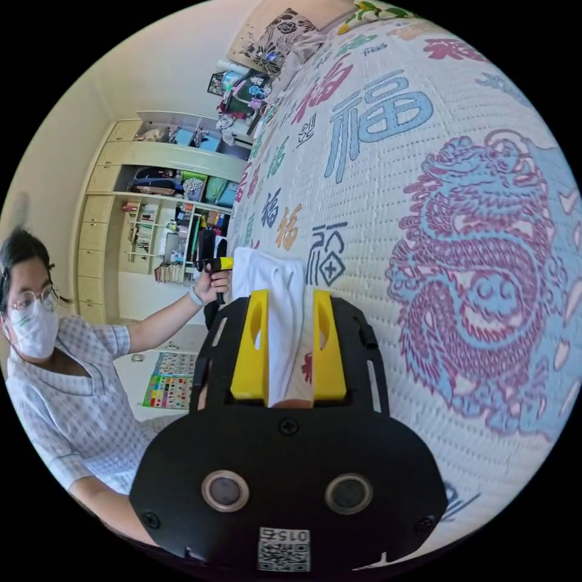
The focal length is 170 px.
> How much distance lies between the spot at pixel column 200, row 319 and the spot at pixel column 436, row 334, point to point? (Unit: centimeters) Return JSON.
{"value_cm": 315.6}
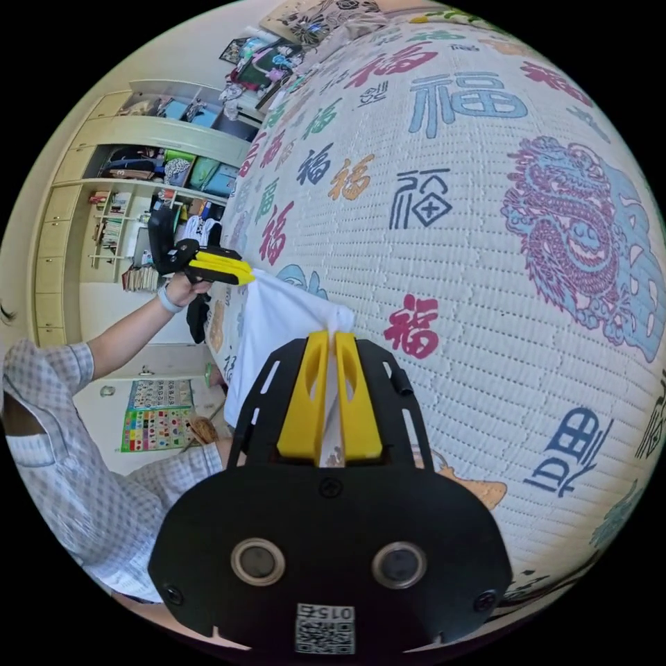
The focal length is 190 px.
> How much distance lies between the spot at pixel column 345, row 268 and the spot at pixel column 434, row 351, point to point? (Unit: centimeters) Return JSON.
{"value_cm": 11.0}
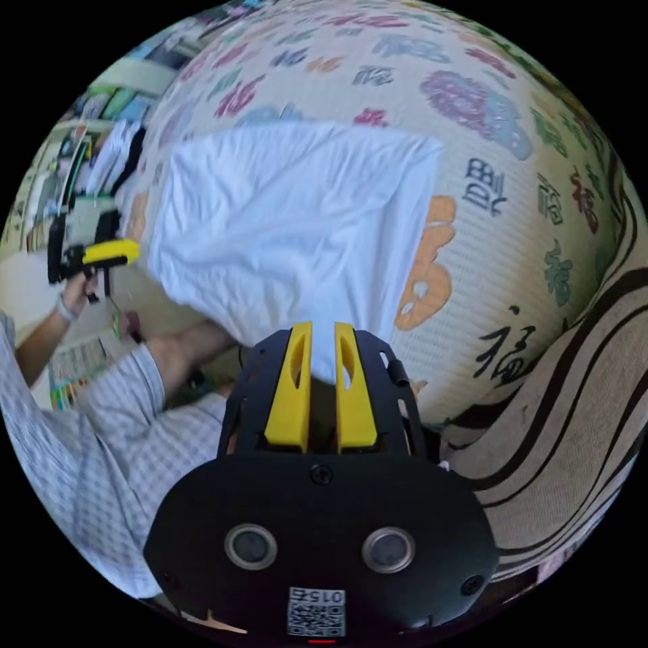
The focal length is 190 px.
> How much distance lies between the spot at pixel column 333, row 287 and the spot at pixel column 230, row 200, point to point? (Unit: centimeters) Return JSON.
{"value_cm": 20.0}
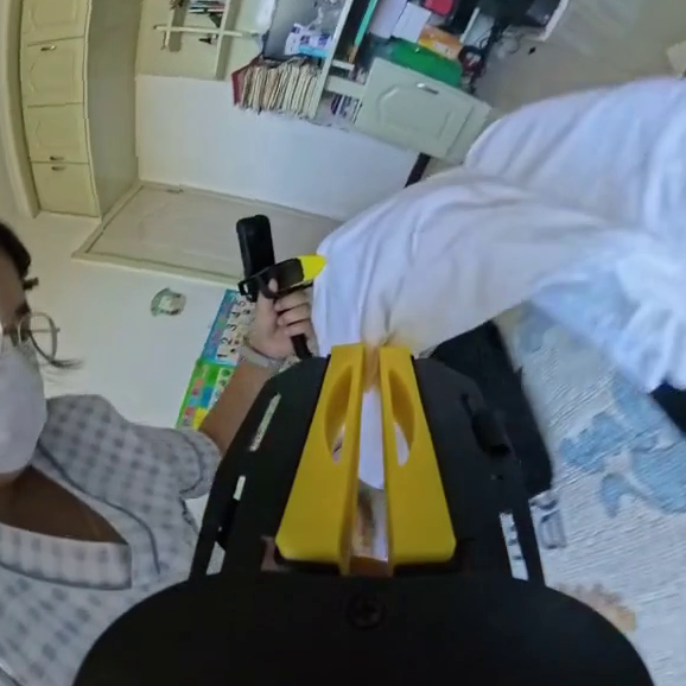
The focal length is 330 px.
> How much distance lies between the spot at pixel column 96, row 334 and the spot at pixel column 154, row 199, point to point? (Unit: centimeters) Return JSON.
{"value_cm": 113.6}
